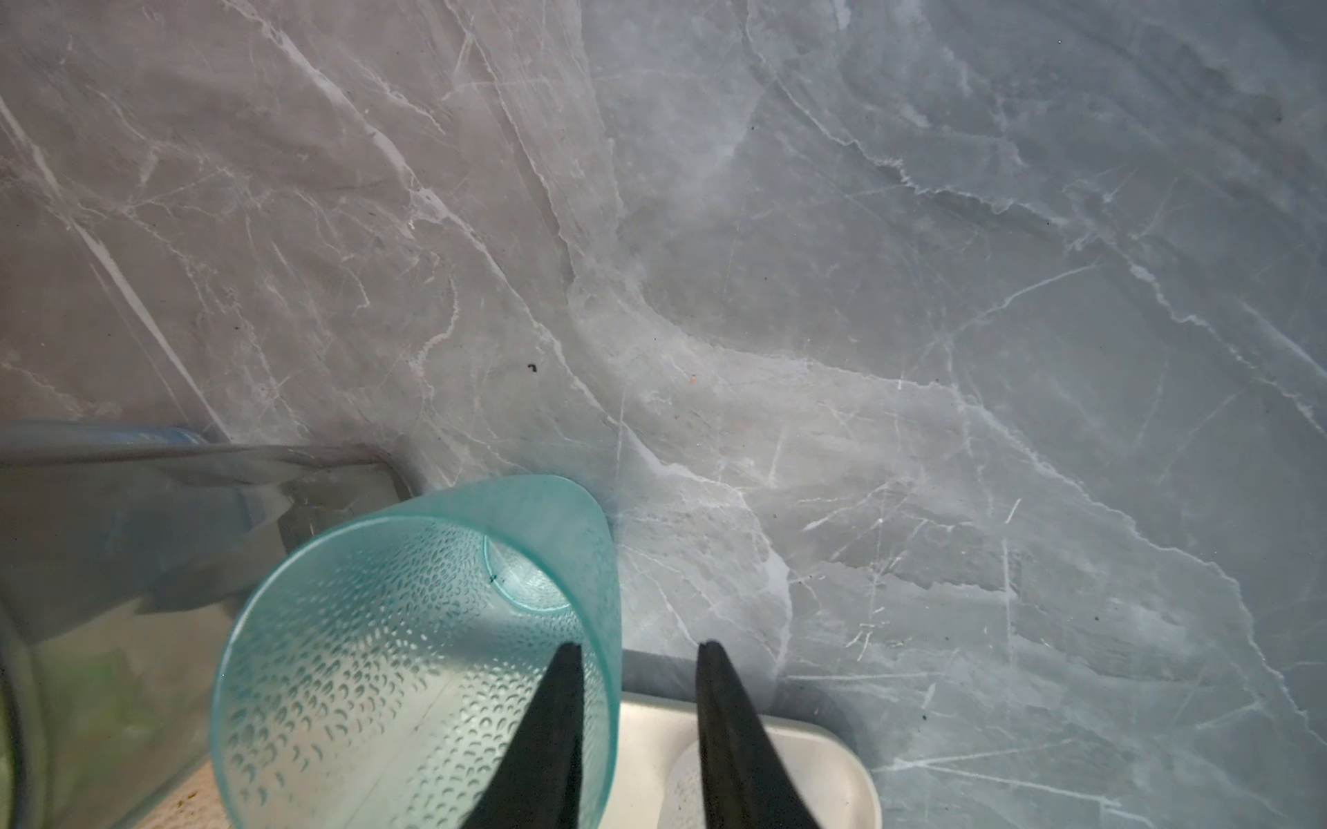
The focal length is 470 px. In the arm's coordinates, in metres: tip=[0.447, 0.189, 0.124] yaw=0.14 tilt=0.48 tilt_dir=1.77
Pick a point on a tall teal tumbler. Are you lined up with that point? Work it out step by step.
Tall teal tumbler: pixel (334, 764)
Spot straight below the gripper: (650, 525)
Gap right in the image ≈ -0.071 m
Gap up in the image ≈ -0.028 m
Image right, in the arm's axes = (cos(yaw), sin(yaw)) = (cos(0.14), sin(0.14)) = (0.990, 0.140)
Image up, in the arm's axes = (-sin(yaw), cos(yaw)) = (-0.140, 0.990)
Move = gap right × image right + gap up × image up = -0.071 × (0.990, 0.140) + (-0.028) × (-0.140, 0.990) = (-0.066, -0.038) m
Goal = tip + move = (0.447, 0.189) + (-0.066, -0.038) = (0.381, 0.151) m
Length of the move = √((-0.066)² + (-0.038)²) = 0.076 m
Lined up (within 0.02 m)? 0.076 ≥ 0.02, so no
